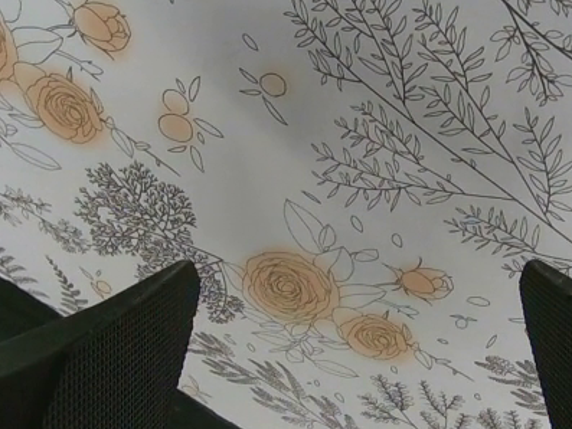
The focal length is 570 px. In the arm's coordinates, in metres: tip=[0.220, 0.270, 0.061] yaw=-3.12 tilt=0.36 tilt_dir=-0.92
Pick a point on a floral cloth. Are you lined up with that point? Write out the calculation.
Floral cloth: pixel (358, 81)
Going straight down, the gripper lands at: (391, 179)
Offset right in the image ≈ -0.010 m
Offset up in the image ≈ 0.033 m
Image right, in the arm's axes = (cos(yaw), sin(yaw)) = (cos(-3.12), sin(-3.12)) = (-1.000, -0.022)
Image up, in the arm's axes = (-sin(yaw), cos(yaw)) = (0.022, -1.000)
Move = offset right × image right + offset up × image up = -0.010 × (-1.000, -0.022) + 0.033 × (0.022, -1.000) = (0.011, -0.033) m
Goal = tip + move = (0.220, 0.270) + (0.011, -0.033) = (0.231, 0.237) m
Distance to move = √(0.011² + (-0.033)²) = 0.035 m
Lined up (within 0.02 m)? 0.035 ≥ 0.02, so no
